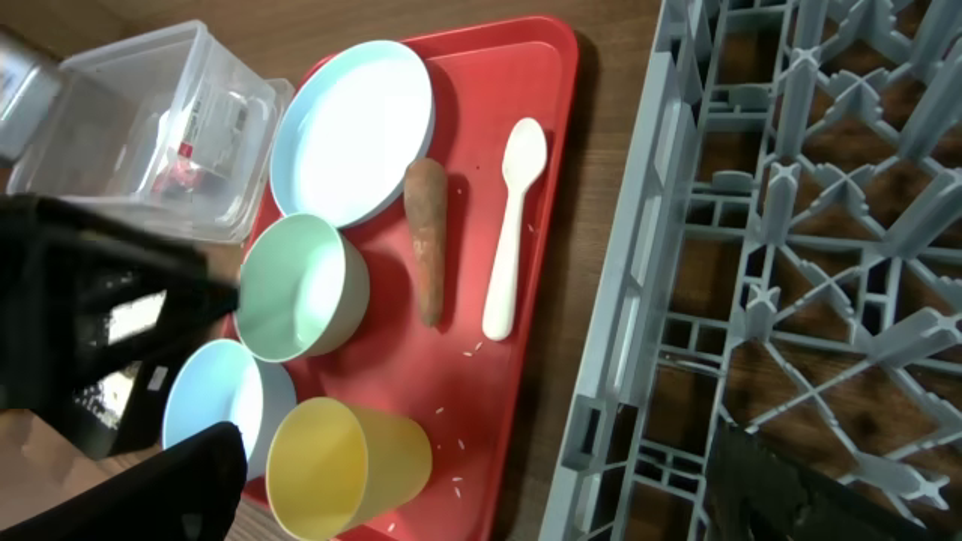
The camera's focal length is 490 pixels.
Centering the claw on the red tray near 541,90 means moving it 4.7 centimetres right and 4.1 centimetres up.
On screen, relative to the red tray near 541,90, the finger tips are lower.
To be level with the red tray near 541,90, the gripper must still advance 32.1 centimetres.
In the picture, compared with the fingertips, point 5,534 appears lower.
